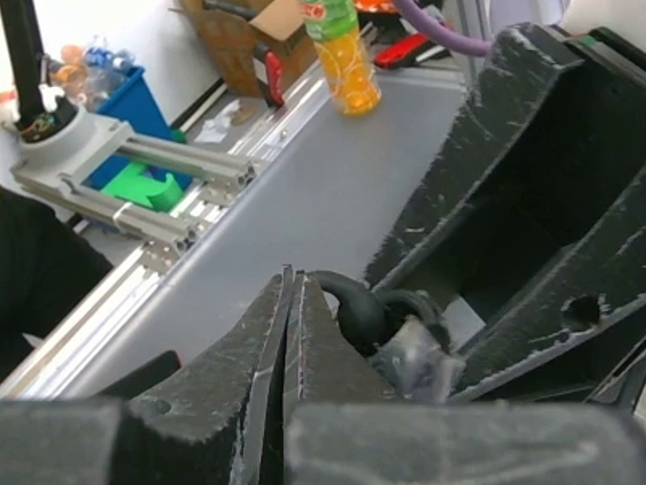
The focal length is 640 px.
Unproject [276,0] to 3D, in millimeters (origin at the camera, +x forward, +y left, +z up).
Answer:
(2278, 172, 886)

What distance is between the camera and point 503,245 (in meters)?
0.196

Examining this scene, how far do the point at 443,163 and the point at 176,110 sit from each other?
2473mm

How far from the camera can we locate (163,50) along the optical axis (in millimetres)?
2398

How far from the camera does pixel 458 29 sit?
762mm

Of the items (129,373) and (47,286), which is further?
(47,286)

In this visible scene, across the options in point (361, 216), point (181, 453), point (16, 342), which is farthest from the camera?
point (16, 342)

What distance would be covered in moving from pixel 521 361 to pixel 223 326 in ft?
1.779

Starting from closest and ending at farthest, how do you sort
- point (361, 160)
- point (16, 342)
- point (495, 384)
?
point (495, 384)
point (361, 160)
point (16, 342)

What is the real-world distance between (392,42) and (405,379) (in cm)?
87.2

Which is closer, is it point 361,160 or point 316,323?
point 316,323

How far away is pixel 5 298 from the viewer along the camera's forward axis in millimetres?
988

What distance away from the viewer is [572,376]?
178 millimetres

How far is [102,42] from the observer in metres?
2.135

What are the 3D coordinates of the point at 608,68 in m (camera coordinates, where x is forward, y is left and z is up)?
(0.149, -0.068, 0.041)

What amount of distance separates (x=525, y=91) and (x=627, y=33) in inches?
1.21

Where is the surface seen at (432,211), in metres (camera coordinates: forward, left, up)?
(0.172, -0.030, 0.008)

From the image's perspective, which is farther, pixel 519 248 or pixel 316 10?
pixel 316 10

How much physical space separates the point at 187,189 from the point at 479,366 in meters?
0.761

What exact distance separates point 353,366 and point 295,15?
230.6 cm

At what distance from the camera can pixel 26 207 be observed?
3.504 feet

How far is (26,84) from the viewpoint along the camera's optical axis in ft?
2.869

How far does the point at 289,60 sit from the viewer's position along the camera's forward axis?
7.610ft
